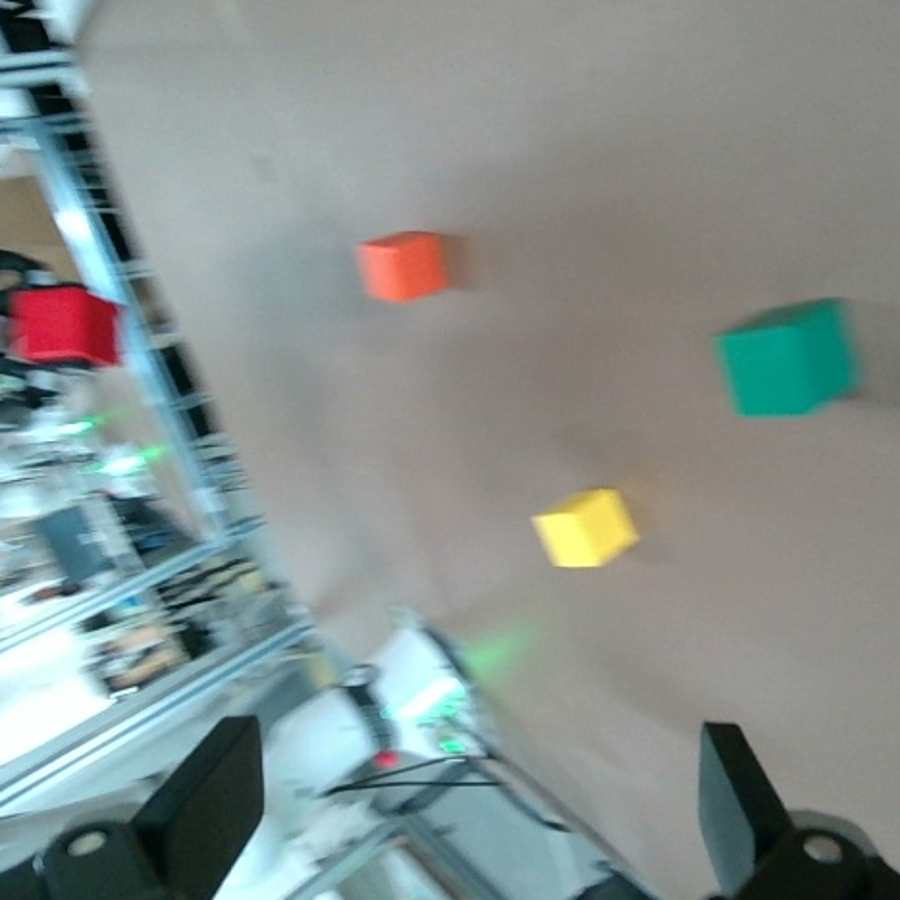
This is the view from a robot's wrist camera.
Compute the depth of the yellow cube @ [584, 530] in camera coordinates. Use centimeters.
59.8 centimeters
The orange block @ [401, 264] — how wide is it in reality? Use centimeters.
7.7 centimeters
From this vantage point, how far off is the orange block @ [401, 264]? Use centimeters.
64.7 centimeters
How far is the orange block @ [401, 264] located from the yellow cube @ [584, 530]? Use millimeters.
279 millimeters
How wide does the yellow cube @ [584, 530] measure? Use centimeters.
7.5 centimeters
